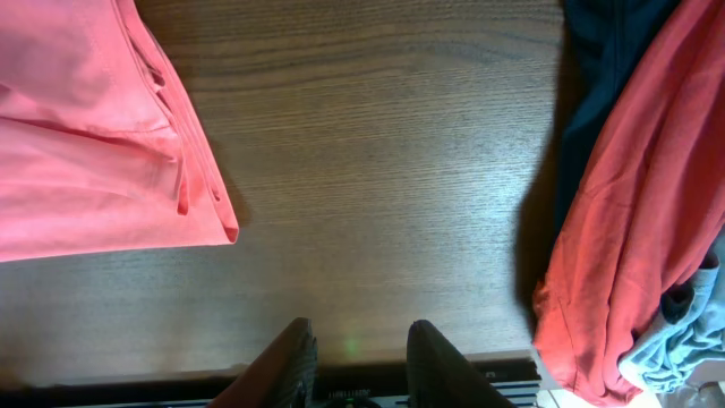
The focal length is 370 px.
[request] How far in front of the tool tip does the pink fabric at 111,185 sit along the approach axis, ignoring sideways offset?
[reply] Approximately 174 millimeters.
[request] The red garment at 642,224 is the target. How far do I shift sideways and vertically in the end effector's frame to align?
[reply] Right by 177 millimeters, then down by 36 millimeters.
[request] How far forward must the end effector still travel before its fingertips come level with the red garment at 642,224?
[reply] Approximately 131 millimeters.
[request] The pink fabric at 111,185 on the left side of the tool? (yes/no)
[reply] Yes.
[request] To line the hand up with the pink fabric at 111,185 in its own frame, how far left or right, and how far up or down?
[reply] Left by 182 millimeters, then down by 28 millimeters.
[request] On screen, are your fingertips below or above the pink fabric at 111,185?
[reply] Below.
